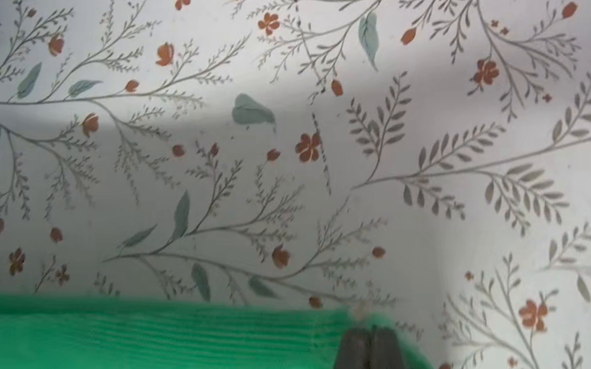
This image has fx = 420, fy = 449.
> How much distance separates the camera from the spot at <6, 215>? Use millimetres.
358 millimetres
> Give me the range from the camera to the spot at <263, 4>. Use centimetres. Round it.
27 centimetres
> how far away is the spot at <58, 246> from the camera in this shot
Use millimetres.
332 millimetres
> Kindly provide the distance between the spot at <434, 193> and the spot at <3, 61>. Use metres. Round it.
0.36 metres
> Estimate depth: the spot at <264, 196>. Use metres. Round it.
0.26 metres
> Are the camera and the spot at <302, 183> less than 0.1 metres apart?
no
